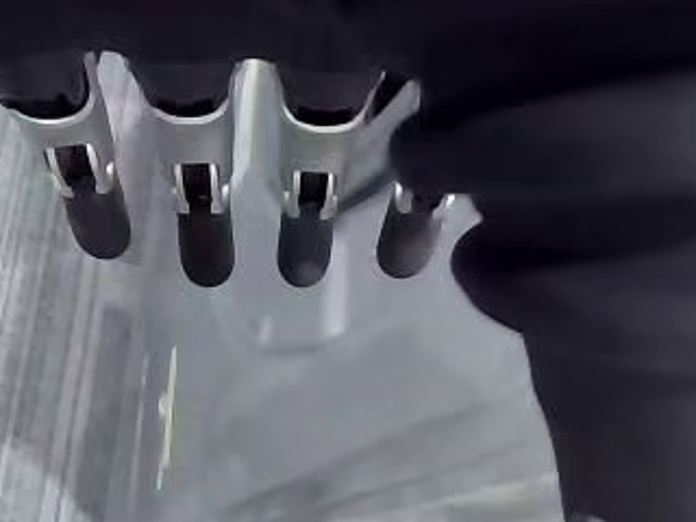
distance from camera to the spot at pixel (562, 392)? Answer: 7.2 cm.
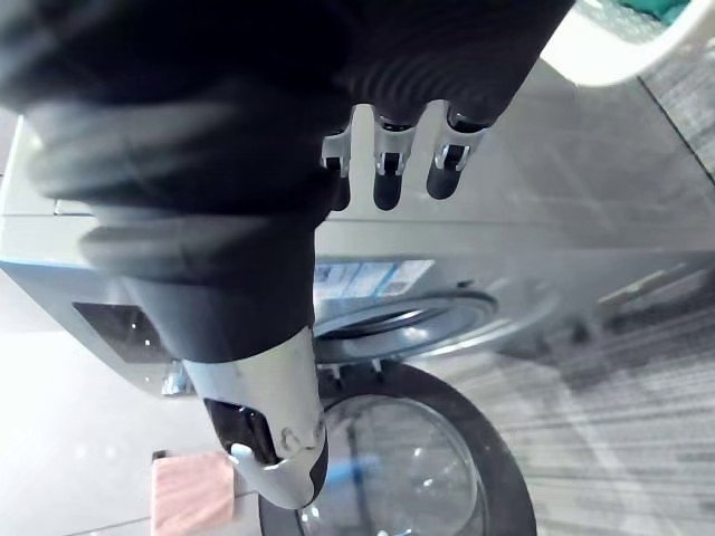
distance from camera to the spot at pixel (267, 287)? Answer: 6.5 cm.
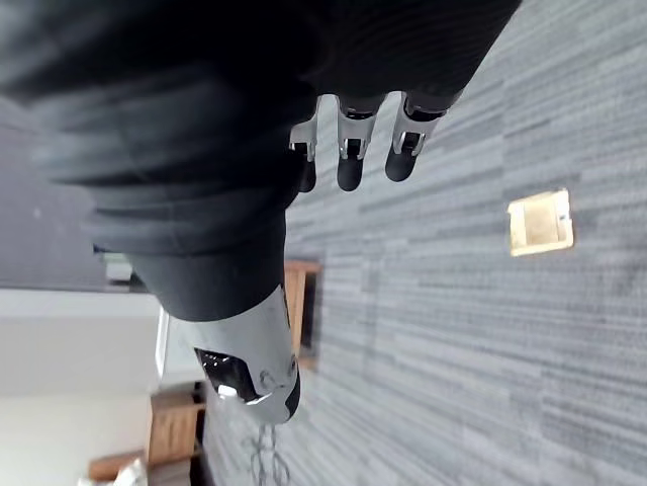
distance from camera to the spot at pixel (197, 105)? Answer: 4.3 cm.
